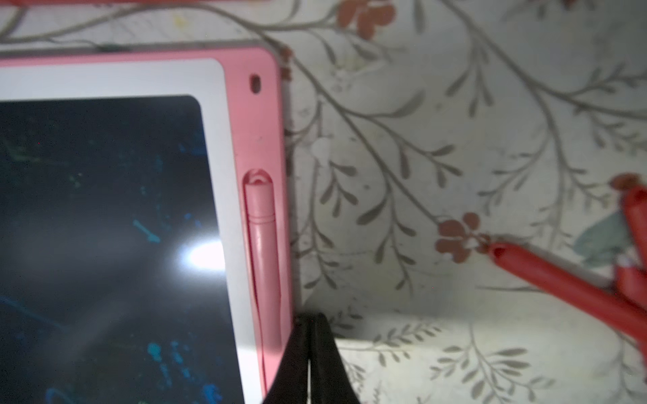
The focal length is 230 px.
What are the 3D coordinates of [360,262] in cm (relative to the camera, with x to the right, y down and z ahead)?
(1.7, 2.2, 8.5)

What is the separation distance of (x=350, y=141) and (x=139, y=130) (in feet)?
0.222

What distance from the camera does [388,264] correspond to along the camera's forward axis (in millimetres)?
84

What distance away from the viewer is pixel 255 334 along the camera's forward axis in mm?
93

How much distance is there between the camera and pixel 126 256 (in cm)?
8.6

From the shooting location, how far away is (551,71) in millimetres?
63

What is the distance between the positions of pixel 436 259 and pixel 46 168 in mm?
140

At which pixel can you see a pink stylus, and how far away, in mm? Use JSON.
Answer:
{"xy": [265, 251], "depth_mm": 81}

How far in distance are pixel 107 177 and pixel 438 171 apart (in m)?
0.111

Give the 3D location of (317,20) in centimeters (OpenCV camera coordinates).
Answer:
(0.1, -4.7, 6.4)

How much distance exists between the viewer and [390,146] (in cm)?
7.2

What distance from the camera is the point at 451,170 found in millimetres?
73

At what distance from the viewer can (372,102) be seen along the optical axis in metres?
0.068

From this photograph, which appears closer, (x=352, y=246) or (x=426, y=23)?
(x=426, y=23)

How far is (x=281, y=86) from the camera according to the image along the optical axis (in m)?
0.069

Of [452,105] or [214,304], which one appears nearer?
[452,105]

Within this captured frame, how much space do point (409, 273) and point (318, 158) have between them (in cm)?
5.2
